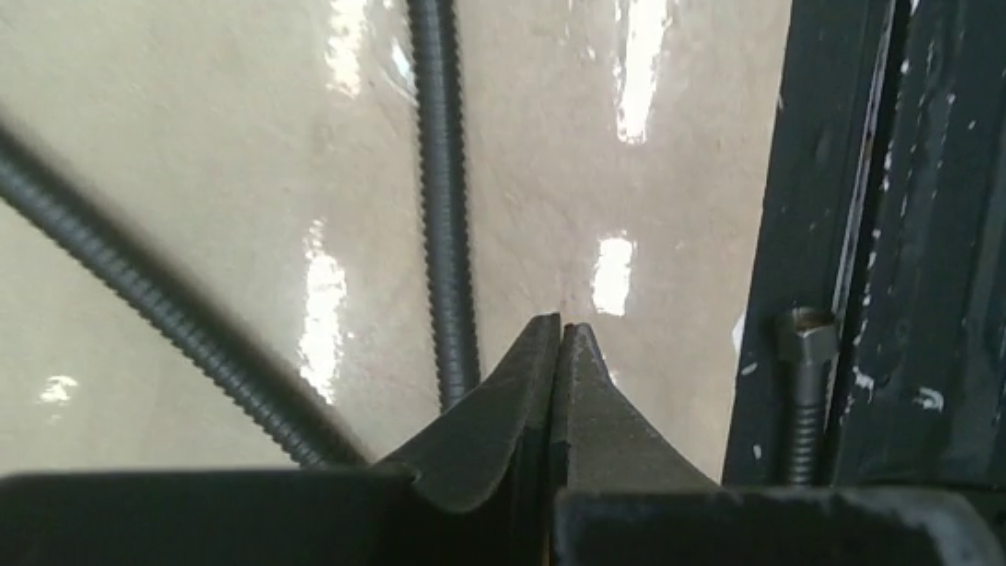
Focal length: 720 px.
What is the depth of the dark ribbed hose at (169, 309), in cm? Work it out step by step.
Real size ≈ 1.4 cm
Opposite edges: (155, 325), (188, 288)
Size in the image = √((188 − 155)² + (325 − 288)²) = 50 px
Distance = focal length × real size / size in the image = 720 × 1.4 / 50 = 20.2 cm
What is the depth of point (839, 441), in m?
0.259
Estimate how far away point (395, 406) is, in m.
0.232
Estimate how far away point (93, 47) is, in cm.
20.0
